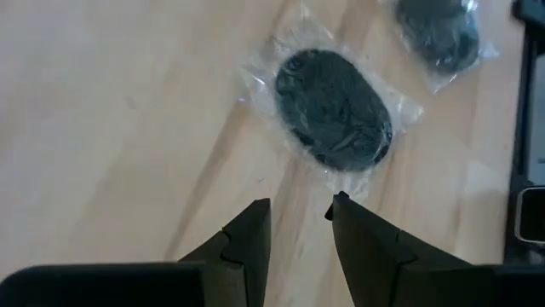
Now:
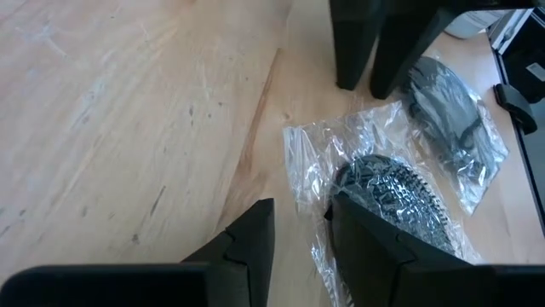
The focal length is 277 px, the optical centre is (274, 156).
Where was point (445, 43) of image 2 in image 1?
out of view
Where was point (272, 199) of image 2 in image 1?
on the gripper
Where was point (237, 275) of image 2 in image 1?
on the gripper
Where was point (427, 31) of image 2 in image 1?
out of view
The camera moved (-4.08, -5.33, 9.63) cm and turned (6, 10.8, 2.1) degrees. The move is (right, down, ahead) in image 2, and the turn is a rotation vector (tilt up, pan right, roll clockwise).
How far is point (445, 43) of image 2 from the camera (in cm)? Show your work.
Match in image 1: out of view, so can't triangulate
Depth ≈ 25.3 cm
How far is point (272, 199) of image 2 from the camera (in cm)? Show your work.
Match in image 1: it moves with the camera, so can't triangulate
Depth ≈ 10.3 cm
